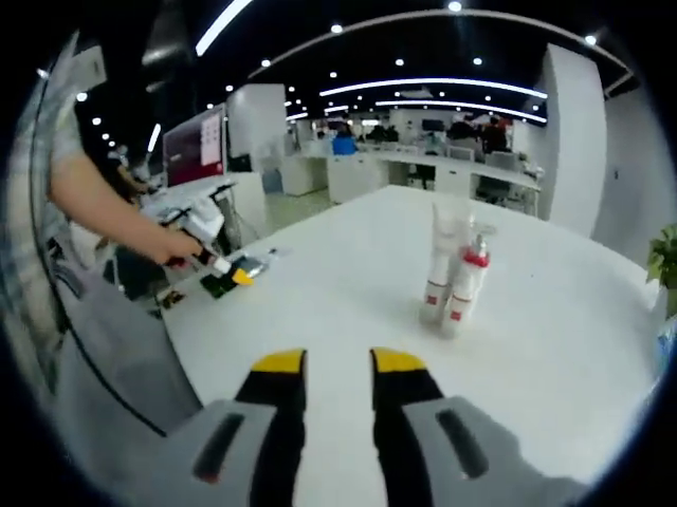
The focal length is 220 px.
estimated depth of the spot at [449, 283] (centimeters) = 27.5
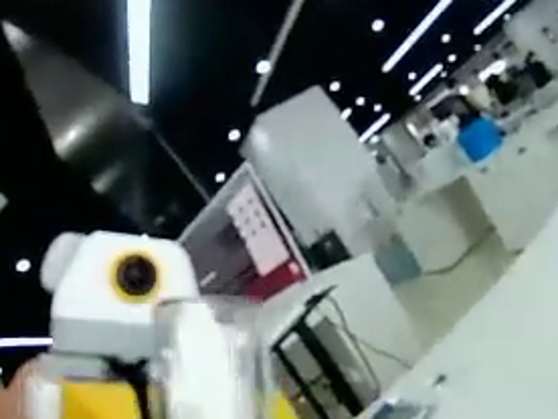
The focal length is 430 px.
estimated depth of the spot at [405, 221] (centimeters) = 386.5
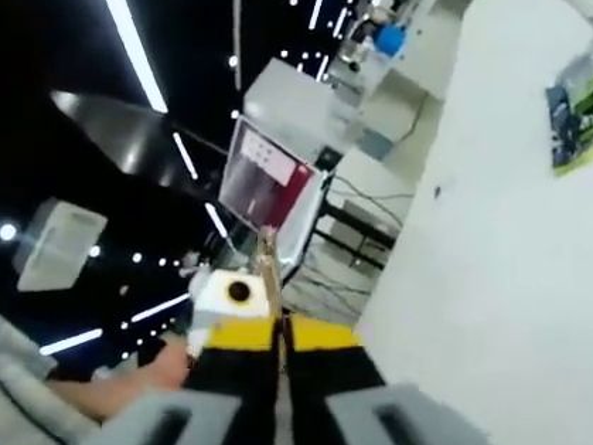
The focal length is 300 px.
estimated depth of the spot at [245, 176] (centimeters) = 78.1
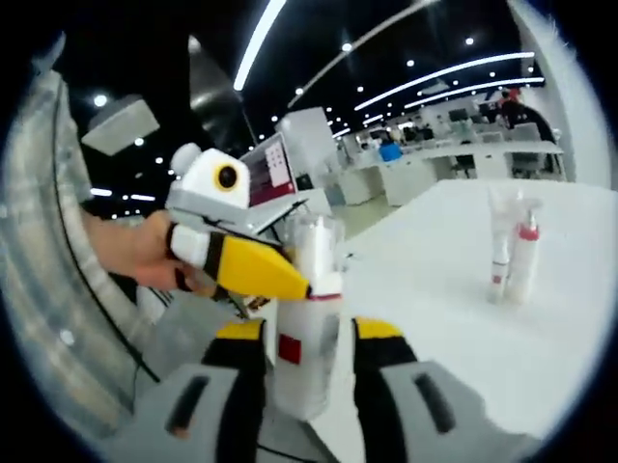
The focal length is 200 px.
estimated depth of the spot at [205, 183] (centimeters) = 16.0
